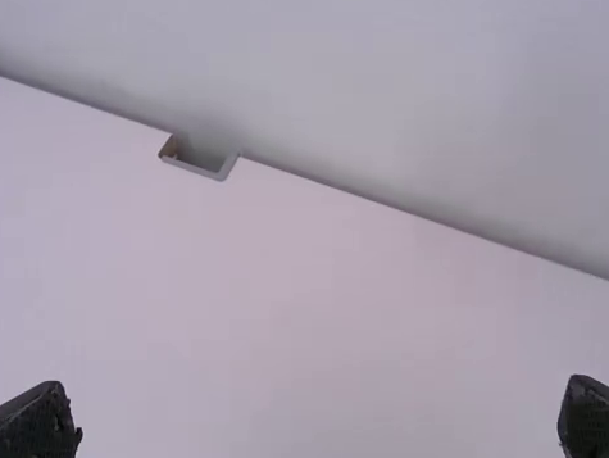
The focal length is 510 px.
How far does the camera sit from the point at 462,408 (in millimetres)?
340

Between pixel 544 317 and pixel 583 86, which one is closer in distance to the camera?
pixel 583 86

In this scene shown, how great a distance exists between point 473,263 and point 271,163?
0.20 m

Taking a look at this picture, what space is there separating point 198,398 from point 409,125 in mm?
247

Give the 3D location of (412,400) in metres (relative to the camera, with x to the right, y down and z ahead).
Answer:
(0.073, 0.116, 0.340)

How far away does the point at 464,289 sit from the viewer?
0.39 metres

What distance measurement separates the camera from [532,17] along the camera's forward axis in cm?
28.5

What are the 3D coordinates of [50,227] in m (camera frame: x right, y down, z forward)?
(-0.197, -0.001, 0.391)

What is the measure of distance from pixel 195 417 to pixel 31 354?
0.12 m

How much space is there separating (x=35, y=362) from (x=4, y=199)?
0.14 metres

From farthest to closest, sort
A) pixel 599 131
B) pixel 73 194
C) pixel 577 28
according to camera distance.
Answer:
pixel 73 194 → pixel 599 131 → pixel 577 28

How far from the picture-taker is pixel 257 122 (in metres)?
0.44

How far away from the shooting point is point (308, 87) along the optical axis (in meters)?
0.39

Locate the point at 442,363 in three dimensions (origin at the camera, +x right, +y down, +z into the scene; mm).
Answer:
(98, 95, 356)

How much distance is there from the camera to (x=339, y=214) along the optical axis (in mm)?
418

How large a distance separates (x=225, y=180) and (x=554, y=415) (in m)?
0.30

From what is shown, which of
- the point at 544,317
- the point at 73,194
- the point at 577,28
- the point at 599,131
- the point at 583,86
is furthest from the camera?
the point at 73,194

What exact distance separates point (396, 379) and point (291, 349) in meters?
0.08

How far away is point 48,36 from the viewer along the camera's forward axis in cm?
44.5

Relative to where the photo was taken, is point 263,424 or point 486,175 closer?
point 263,424

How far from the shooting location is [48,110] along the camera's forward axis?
0.45m

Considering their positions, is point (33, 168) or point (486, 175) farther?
point (33, 168)

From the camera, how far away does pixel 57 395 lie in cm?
9.2
